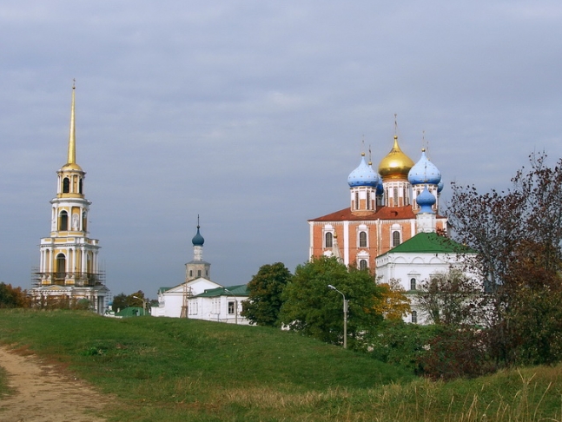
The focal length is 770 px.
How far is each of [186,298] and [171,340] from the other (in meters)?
40.1

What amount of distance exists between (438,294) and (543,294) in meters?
26.5

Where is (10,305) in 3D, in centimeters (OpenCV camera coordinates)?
(-2167, 756, 6227)

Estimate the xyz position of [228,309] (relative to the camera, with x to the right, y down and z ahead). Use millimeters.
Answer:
(-4844, 9170, 71947)

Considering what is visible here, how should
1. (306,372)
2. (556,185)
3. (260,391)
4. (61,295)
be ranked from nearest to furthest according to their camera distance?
(260,391)
(556,185)
(306,372)
(61,295)

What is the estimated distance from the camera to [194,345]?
2837 cm

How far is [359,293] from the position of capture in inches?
1681

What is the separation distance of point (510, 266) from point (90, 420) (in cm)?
981

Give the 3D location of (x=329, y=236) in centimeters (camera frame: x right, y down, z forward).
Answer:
(471, 248, 7476)

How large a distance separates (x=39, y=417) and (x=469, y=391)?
6697 mm

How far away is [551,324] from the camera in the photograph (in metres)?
15.5

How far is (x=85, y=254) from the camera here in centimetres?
6928

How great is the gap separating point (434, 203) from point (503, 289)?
53.0 metres

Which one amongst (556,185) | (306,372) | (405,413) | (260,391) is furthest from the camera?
(306,372)

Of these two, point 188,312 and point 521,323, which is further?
point 188,312

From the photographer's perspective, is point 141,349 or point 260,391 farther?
point 141,349

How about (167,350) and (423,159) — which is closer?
(167,350)

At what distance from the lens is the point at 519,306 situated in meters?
15.9

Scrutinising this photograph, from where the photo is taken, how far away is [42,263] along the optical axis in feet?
229

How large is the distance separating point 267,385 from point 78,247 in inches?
2089

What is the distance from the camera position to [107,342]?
2379cm

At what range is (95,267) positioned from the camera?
70.7 m

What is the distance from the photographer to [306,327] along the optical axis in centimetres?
4181
